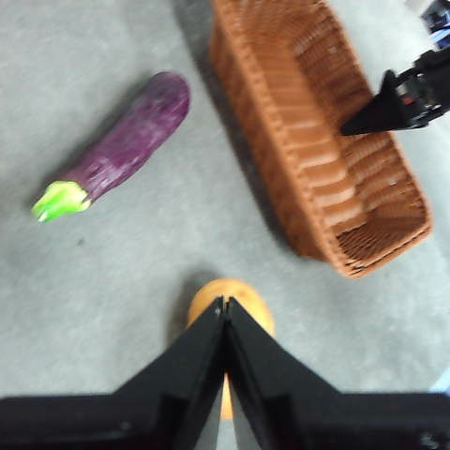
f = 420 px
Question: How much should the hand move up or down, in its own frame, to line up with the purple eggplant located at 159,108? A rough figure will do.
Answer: up 4 centimetres

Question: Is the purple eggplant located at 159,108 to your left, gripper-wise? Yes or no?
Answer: yes

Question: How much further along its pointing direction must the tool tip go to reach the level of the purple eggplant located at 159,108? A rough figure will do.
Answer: 21 centimetres

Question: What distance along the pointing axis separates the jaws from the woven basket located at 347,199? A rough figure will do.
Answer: 33 centimetres

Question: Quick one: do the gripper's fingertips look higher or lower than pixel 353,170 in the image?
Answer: lower

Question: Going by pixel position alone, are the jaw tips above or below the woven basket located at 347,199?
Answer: below

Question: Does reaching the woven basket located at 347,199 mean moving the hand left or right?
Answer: right

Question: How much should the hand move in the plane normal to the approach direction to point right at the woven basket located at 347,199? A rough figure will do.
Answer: right 13 centimetres and down 7 centimetres

